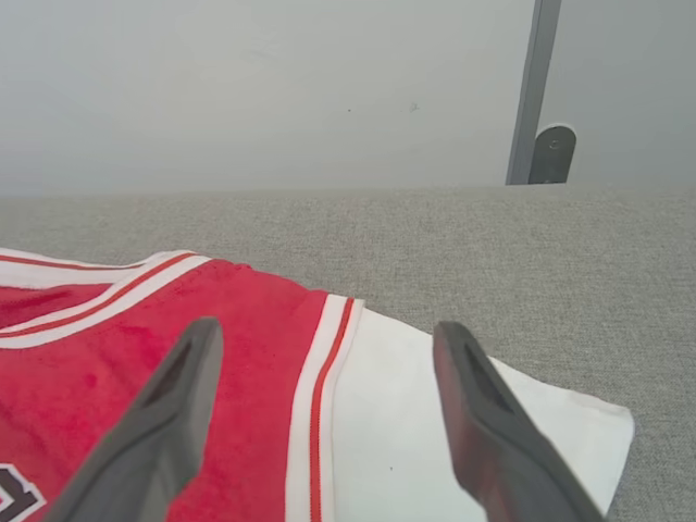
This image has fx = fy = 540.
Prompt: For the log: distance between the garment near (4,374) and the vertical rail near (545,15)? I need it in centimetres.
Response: 49.1 cm

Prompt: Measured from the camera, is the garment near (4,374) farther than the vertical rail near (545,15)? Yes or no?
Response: no

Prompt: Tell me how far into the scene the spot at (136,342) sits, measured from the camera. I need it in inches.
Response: 8.8 in

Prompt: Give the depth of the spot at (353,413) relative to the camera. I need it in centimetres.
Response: 21.5 cm

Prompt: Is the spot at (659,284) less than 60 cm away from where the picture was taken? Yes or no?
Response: yes

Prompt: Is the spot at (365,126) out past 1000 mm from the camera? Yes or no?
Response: no

